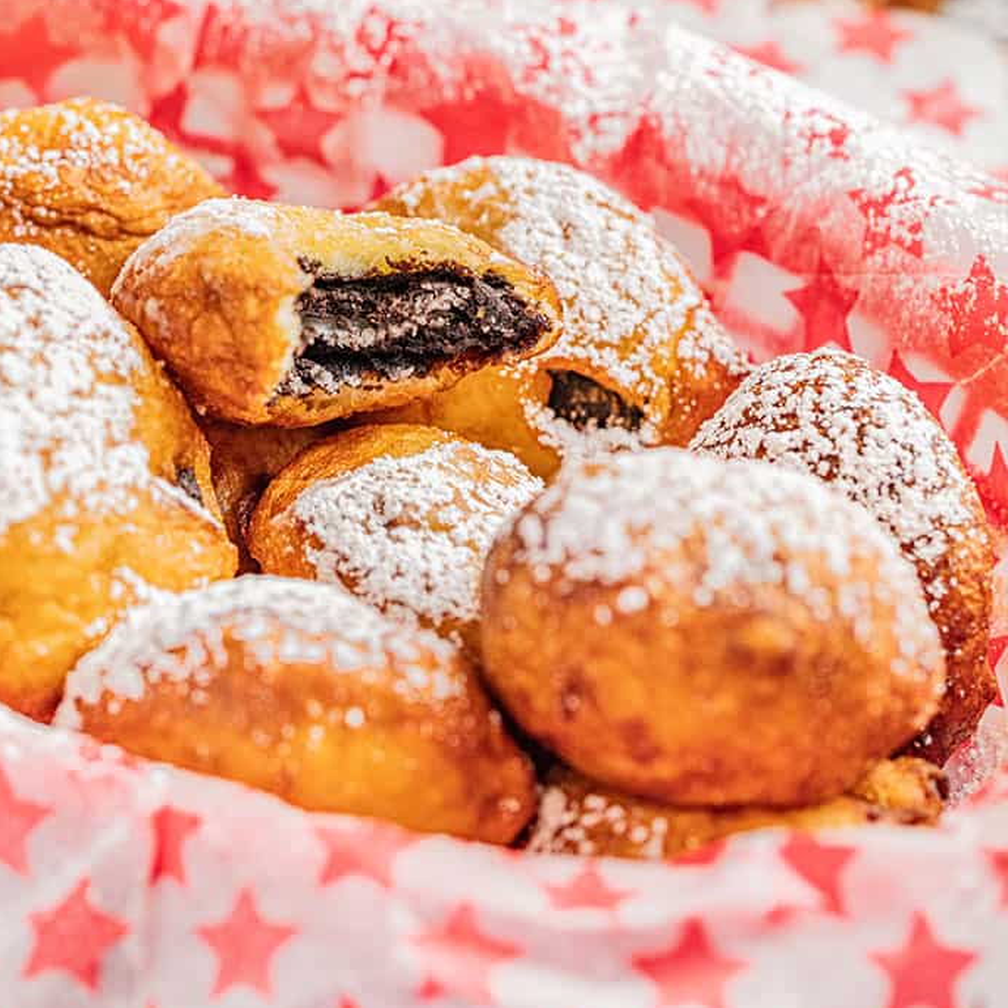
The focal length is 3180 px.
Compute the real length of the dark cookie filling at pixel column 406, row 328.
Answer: Approx. 0.036 meters
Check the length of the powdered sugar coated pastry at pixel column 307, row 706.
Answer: Approx. 0.060 meters
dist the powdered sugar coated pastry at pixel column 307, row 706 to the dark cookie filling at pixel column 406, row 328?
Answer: Approx. 0.073 meters
